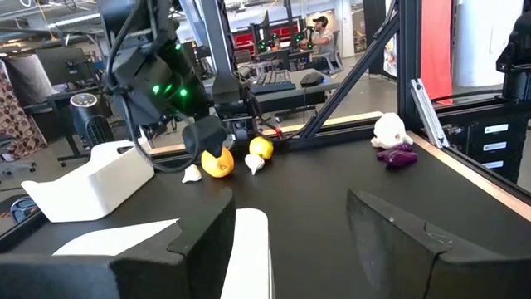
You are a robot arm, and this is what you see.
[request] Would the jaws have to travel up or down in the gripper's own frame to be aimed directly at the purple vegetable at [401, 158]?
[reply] Down.
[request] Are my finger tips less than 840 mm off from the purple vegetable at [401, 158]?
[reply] Yep.
